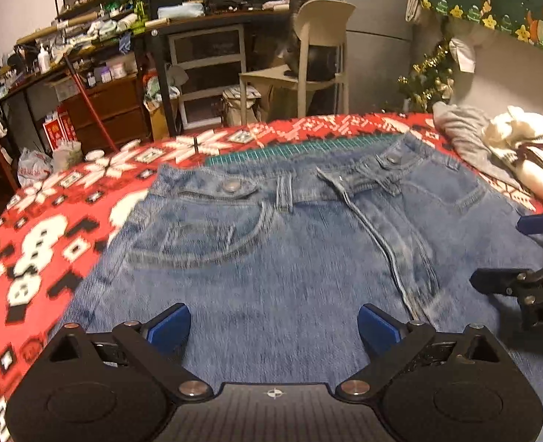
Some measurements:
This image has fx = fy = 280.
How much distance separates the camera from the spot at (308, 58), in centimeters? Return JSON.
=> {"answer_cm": 84.8}
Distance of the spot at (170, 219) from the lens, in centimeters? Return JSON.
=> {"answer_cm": 22.0}
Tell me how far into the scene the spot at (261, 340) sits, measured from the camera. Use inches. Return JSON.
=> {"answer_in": 5.5}
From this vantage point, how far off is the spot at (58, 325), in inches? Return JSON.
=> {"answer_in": 5.7}
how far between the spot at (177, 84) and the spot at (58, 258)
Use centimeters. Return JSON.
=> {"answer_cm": 154.4}
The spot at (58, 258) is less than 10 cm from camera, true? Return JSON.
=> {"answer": false}
